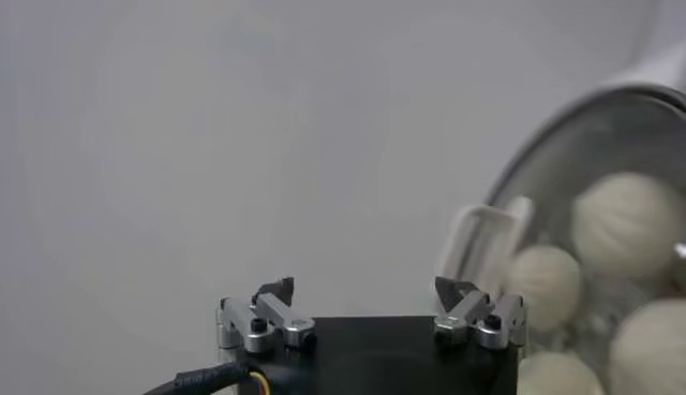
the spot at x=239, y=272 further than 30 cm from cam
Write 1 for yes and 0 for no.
1
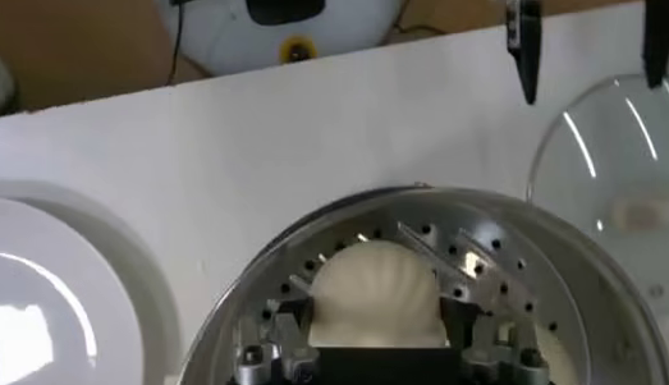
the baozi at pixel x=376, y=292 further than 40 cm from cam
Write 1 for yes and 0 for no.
0
